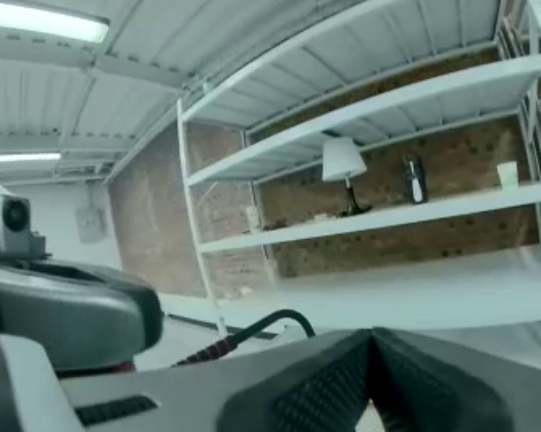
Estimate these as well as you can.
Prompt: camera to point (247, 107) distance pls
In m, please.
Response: about 1.671 m

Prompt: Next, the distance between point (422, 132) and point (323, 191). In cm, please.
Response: about 80.6 cm

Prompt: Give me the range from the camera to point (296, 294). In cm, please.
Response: about 155.3 cm

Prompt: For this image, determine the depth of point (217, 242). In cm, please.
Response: about 153.8 cm

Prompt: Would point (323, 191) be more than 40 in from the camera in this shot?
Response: yes

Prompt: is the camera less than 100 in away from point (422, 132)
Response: yes

